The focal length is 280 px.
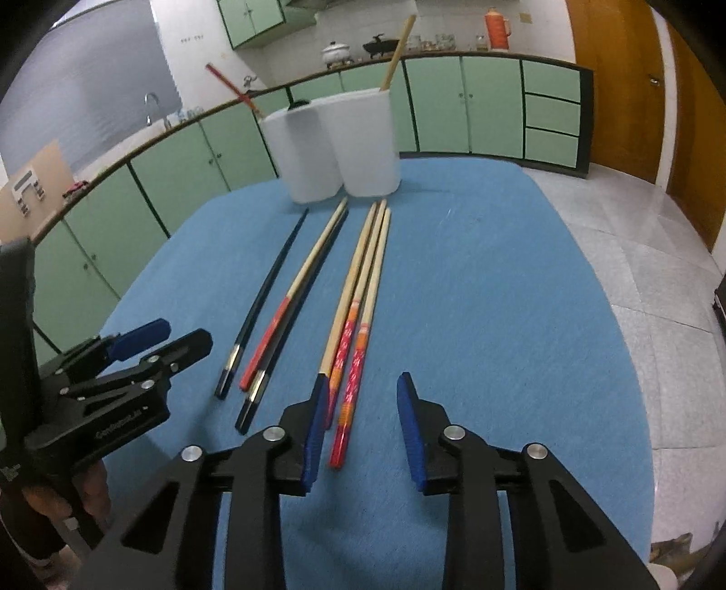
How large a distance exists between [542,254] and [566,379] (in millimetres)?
114

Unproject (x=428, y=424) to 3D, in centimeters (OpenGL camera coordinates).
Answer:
(2.2, -3.8, -8.5)

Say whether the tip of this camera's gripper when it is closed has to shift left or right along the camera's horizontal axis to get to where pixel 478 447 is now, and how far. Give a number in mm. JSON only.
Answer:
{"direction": "right", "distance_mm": 32}

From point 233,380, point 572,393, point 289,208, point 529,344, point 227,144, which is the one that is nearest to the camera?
point 572,393

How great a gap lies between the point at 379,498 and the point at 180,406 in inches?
6.02

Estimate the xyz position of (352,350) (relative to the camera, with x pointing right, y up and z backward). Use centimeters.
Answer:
(-0.6, -2.5, -16.9)

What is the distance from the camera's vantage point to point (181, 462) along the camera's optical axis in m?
0.055

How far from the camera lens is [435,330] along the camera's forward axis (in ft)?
0.548

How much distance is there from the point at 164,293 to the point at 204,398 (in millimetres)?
190

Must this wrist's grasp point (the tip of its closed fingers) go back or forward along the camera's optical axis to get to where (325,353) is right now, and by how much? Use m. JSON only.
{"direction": "forward", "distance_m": 0.036}

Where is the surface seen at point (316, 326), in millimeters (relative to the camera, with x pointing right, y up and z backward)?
(-32, -12, -190)

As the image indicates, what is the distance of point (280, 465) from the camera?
6.4 cm

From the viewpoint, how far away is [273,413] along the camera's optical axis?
150 millimetres

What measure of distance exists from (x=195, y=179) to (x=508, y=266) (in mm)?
1649

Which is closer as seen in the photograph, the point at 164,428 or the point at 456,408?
the point at 456,408

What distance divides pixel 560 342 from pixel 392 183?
244mm

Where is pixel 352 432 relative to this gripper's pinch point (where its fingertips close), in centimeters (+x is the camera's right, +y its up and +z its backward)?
(-0.6, -2.7, -0.6)

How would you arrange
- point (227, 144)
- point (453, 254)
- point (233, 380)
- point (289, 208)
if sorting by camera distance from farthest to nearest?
point (227, 144) > point (289, 208) > point (453, 254) > point (233, 380)

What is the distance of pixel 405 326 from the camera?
174 mm

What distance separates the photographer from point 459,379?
14.2 cm

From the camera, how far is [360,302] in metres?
0.192

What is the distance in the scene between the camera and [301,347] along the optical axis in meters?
0.180

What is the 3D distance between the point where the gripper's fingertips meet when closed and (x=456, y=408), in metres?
0.049

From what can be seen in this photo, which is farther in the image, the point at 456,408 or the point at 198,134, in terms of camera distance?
the point at 198,134

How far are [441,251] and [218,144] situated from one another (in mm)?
1706

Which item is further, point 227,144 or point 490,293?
point 227,144

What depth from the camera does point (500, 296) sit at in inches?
6.85
